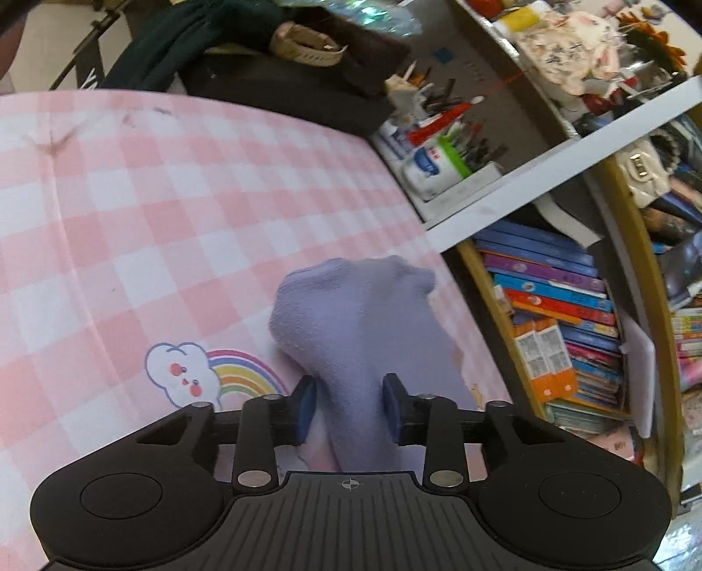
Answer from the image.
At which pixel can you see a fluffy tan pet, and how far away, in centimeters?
I can't spot any fluffy tan pet.
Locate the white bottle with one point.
x=432, y=165
